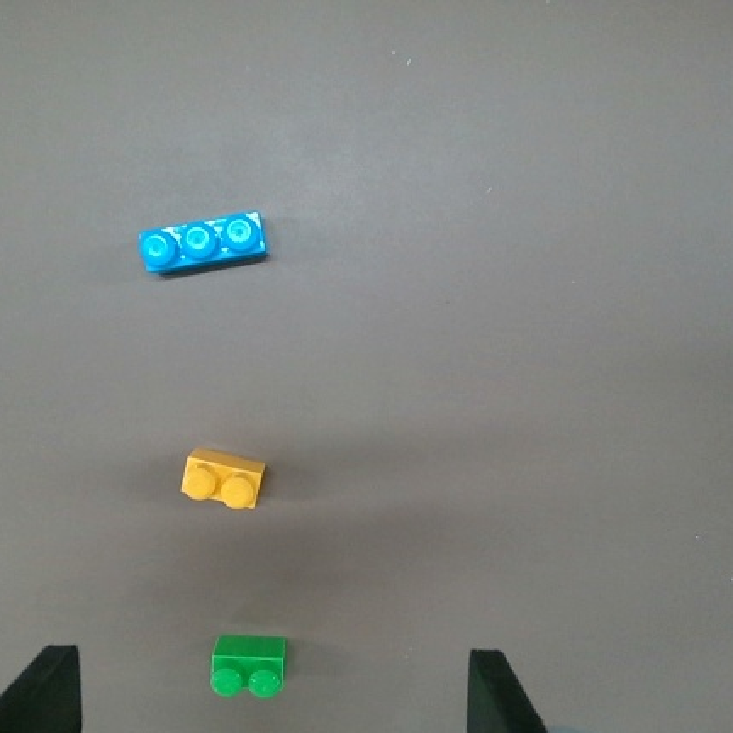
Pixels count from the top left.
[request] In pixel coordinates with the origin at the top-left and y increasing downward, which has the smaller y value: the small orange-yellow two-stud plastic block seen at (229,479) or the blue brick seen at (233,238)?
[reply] The blue brick
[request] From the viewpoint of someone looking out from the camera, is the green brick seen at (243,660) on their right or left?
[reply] Left
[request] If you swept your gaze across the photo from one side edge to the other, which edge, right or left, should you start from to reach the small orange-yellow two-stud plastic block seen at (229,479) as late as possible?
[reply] Right
